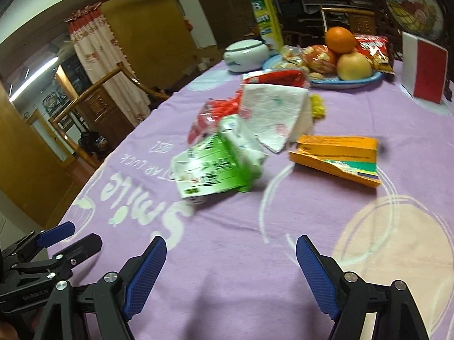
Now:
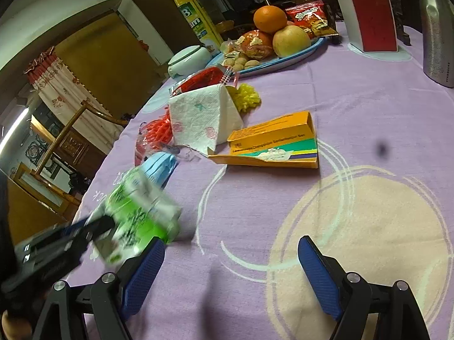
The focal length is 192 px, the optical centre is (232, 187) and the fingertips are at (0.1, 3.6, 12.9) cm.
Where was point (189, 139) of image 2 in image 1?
[254, 129]
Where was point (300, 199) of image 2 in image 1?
[360, 210]
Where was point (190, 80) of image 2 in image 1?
[270, 74]
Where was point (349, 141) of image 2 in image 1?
[399, 173]
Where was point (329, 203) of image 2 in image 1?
[381, 218]
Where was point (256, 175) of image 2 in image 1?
[322, 180]
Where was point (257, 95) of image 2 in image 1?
[323, 109]
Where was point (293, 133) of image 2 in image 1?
[361, 154]
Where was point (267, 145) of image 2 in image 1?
[335, 157]
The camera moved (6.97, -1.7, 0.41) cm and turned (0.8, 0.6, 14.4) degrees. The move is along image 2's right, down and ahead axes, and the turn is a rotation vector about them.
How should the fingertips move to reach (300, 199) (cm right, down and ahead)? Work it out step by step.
In image 1: (360, 210)
Lens distortion: too large to triangulate
Depth ≈ 15.6 cm
Right of the camera ≈ 5.8 cm
Down from the camera ≈ 1.1 cm
From the fingertips = (right, down, depth) - fingertips = (5.8, 1.1, 15.6) - (0.1, 3.6, 12.9) = (5.7, -2.5, 2.7) cm
Would closing now pinch that exact spot? no
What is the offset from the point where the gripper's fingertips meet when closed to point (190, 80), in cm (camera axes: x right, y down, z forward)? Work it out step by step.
In image 1: (270, 74)
Lens distortion: too large to triangulate
Depth ≈ 23.4 cm
Right of the camera ≈ -5.9 cm
Down from the camera ≈ -15.1 cm
From the fingertips = (right, down, depth) - fingertips = (-5.9, -15.1, 23.4) - (0.1, 3.6, 12.9) = (-6.0, -18.7, 10.5) cm
Would closing now pinch that exact spot? no
